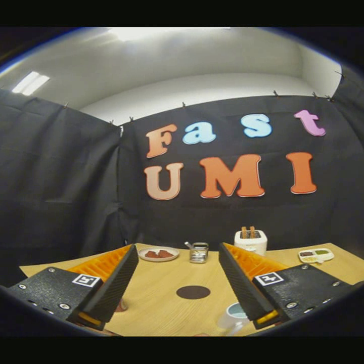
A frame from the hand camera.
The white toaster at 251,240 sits 57.5 cm from the camera.
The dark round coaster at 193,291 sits 44.4 cm from the camera.
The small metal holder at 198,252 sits 73.0 cm from the camera.
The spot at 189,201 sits 111.0 cm from the camera.
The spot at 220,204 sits 99.9 cm from the camera.
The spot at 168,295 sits 43.3 cm from the camera.
